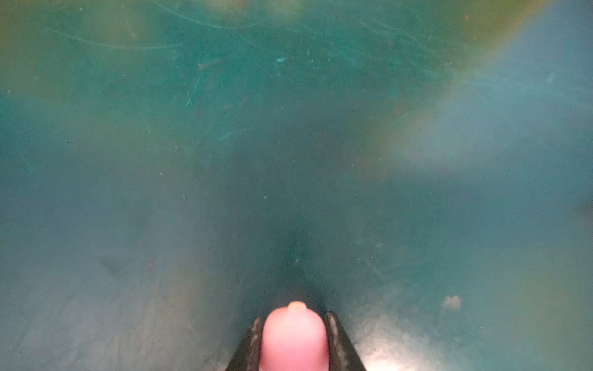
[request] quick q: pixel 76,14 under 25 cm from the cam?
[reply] Yes
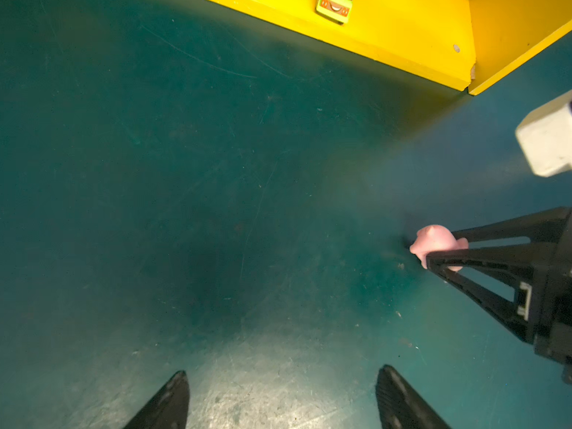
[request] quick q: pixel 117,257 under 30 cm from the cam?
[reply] Yes
